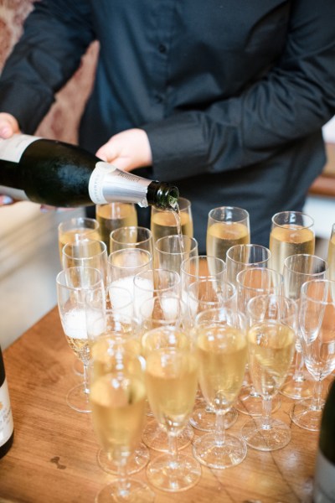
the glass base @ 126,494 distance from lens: 99.3 centimeters
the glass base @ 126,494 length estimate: 5.8 centimeters
